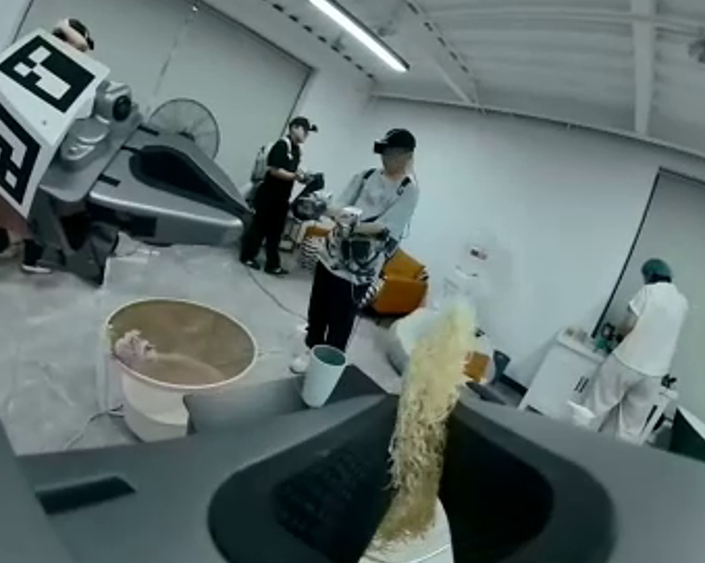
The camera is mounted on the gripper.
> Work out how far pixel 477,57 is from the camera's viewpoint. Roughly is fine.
2.5 m.
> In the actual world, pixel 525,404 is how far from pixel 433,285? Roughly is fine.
1.7 m.
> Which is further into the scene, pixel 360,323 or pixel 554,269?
Pixel 360,323.
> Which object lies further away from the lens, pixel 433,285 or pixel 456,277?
Pixel 433,285.
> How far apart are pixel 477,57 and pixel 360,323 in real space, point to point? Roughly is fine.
3.0 m.
